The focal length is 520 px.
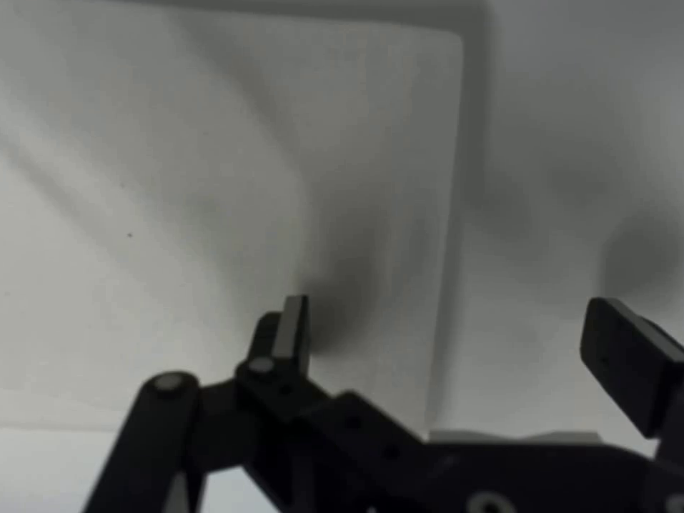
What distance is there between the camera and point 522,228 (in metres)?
0.17

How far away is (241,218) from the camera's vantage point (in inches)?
6.97

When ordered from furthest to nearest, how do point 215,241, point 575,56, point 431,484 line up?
point 215,241, point 575,56, point 431,484

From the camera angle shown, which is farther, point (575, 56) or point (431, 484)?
point (575, 56)

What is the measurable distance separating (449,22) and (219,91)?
7.2 cm

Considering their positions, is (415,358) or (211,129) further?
(415,358)

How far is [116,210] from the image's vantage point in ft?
0.59

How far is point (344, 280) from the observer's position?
0.18m

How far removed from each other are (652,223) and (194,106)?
0.15 m

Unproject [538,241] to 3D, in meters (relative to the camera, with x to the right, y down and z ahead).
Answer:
(0.064, -0.005, 0.171)

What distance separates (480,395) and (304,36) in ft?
0.45

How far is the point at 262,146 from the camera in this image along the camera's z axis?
0.17 metres

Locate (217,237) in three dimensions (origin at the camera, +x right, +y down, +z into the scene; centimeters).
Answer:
(-4.3, -0.7, 18.0)

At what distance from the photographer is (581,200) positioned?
16.5cm

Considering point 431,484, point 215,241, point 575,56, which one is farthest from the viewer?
point 215,241

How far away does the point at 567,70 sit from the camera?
0.15 metres

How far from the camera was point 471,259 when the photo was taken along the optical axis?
0.17 metres

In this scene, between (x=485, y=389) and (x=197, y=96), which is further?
(x=485, y=389)

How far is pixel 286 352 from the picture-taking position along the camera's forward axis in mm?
126

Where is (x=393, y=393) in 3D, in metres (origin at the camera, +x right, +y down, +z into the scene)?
(0.019, 0.051, 0.195)

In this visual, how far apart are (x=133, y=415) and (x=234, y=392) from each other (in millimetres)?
22

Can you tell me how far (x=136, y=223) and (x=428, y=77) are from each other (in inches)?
4.25

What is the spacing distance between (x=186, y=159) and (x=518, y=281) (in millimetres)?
118
